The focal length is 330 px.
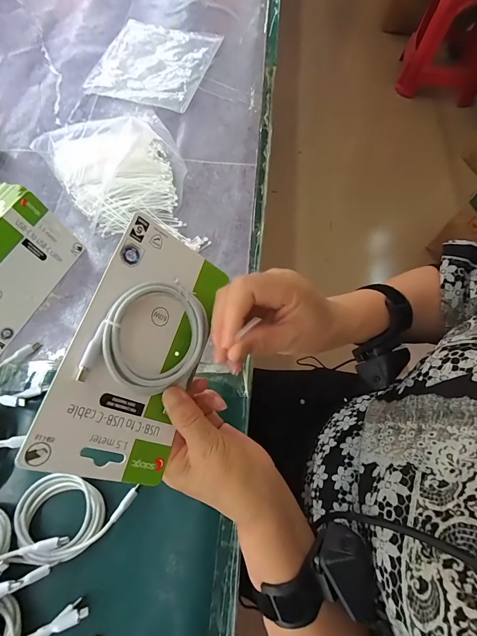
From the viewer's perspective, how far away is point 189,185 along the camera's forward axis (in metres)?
0.502

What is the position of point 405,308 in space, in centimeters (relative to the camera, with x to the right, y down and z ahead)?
(16.5, -0.9, 32.6)

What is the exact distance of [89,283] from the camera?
44.2cm

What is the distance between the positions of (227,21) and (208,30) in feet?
0.182

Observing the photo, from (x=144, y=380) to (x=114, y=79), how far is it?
59.8 centimetres

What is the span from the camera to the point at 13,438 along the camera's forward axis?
0.349m

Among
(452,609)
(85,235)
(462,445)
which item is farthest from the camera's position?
(85,235)

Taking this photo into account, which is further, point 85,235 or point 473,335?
point 85,235

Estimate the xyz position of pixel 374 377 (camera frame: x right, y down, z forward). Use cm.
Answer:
(13.2, 5.8, 31.9)

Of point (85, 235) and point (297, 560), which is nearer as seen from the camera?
point (297, 560)

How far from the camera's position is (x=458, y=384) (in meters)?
0.236

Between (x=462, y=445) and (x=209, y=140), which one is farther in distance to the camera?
(x=209, y=140)

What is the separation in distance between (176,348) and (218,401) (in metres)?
0.062

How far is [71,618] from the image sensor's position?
11.59 inches

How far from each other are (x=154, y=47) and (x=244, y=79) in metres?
0.191

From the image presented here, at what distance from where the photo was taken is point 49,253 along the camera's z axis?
1.378ft

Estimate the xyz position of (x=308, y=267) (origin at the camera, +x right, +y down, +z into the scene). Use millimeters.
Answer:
(585, -418, 2750)

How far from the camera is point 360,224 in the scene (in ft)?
8.031

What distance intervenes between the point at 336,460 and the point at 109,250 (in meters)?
0.407

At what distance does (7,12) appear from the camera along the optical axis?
70.9cm

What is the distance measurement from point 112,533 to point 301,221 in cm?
251.0

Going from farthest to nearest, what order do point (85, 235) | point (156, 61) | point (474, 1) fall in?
1. point (474, 1)
2. point (156, 61)
3. point (85, 235)

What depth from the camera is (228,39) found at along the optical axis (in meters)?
0.660
